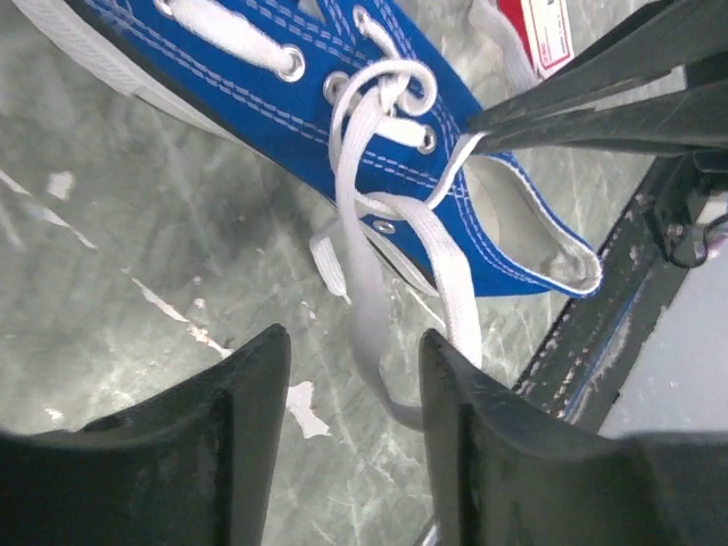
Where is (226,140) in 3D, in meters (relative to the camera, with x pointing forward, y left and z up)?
(0.182, 0.050, 0.049)

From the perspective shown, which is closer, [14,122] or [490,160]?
[14,122]

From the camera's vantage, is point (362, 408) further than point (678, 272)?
No

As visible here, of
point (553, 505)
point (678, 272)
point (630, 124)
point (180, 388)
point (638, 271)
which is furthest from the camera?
point (678, 272)

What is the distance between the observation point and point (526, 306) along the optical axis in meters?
0.306

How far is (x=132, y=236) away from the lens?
0.169 meters

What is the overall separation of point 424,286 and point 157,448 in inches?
6.37

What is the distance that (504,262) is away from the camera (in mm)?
183

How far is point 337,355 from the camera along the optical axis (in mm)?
227

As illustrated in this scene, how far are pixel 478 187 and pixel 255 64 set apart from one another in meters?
0.107

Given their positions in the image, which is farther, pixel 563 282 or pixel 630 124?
pixel 563 282

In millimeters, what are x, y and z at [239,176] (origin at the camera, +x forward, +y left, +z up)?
(187, 47, 36)

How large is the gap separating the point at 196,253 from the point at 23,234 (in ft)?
0.174

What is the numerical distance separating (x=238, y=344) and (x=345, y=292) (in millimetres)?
52

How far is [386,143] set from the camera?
0.510ft

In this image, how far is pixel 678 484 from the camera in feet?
0.102

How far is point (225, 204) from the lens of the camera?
7.32 inches

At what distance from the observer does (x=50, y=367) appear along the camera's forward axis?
0.161 metres

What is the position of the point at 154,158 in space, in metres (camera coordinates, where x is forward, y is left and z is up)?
(0.169, 0.072, 0.039)

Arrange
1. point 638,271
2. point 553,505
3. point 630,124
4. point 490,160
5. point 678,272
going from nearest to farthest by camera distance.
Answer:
1. point 553,505
2. point 630,124
3. point 490,160
4. point 638,271
5. point 678,272

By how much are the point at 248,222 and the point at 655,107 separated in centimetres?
14.0

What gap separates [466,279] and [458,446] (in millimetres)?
64

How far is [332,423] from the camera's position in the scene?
23.2 centimetres
